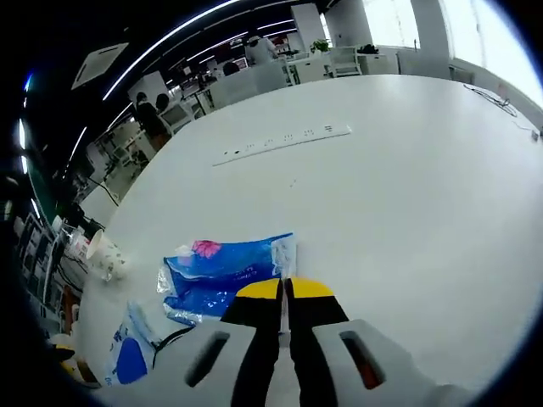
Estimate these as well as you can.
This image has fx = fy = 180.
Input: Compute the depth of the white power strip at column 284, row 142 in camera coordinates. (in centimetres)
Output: 38.7cm
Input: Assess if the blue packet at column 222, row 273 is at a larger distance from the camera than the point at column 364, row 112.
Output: nope
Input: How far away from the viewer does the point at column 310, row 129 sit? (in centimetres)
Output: 39.8cm
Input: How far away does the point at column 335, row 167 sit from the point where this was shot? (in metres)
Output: 0.282m
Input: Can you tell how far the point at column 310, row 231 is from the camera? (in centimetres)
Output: 21.6cm
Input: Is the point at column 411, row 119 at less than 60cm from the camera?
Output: yep
